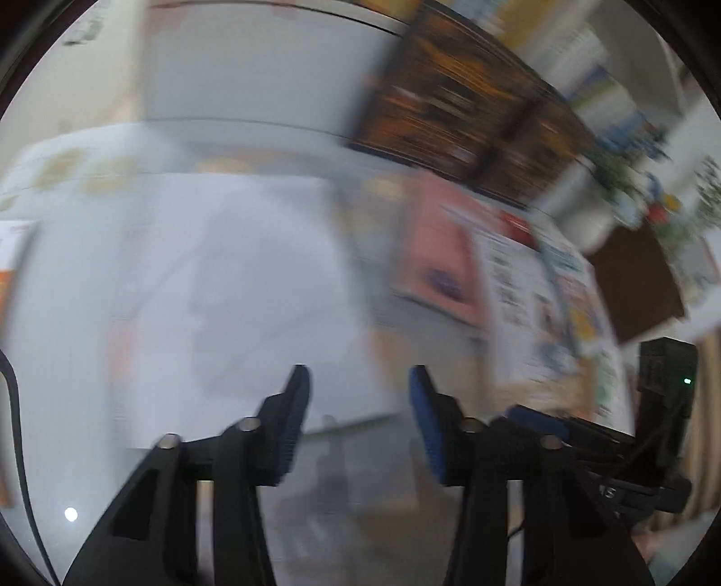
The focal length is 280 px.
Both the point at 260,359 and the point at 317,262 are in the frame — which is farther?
the point at 317,262

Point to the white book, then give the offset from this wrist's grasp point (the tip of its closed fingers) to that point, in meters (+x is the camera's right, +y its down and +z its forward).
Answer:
[235, 288], offset (-0.088, -0.044, 0.055)

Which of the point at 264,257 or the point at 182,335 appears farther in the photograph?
the point at 264,257

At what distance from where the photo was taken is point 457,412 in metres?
0.08

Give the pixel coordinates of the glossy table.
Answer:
(57, 360)

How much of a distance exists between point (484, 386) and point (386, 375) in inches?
4.05

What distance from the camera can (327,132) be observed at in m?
0.33

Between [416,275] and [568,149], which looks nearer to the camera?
[416,275]

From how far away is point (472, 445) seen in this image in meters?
0.06

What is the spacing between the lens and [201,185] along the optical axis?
0.22 metres

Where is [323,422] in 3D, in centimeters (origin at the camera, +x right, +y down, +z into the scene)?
(-2.2, 7.8, 16.6)

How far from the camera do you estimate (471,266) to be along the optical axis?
0.28m

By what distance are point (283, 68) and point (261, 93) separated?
0.146 feet

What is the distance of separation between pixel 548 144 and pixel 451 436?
1.561ft

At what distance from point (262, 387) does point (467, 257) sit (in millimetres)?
243

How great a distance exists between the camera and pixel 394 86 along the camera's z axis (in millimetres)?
250

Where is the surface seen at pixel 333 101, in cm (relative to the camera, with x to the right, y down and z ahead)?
(-3.1, -25.6, 28.9)

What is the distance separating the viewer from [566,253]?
37.5cm

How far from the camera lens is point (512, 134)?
31.0 cm
